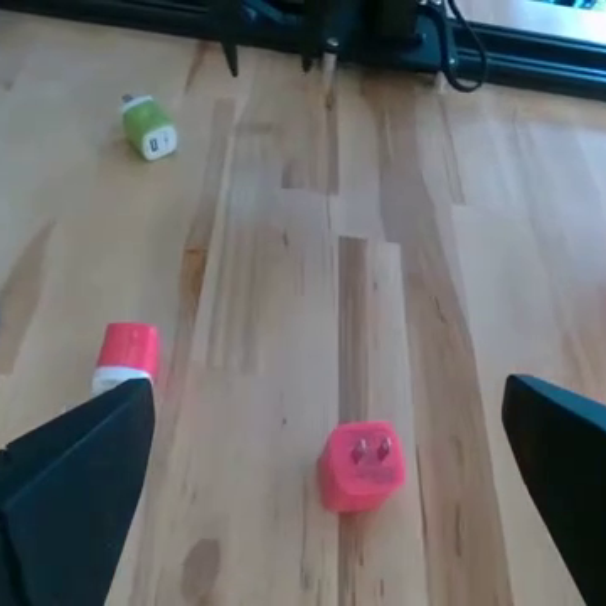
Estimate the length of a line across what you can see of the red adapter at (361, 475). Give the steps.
Actual span ≈ 4.2 cm
Endpoints: (355, 422), (366, 509)
Span in pixels = √((366 - 355)² + (509 - 422)²) = 88 px
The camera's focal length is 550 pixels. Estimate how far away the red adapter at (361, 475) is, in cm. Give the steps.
Depth = focal length × actual span / span in pixels = 550 × 4.2 / 88 = 26.2 cm
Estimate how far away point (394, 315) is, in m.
0.355
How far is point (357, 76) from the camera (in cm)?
50.0
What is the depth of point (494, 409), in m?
0.325
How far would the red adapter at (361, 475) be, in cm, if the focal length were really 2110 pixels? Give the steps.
Depth = focal length × actual span / span in pixels = 2110 × 4.2 / 88 = 100.7 cm
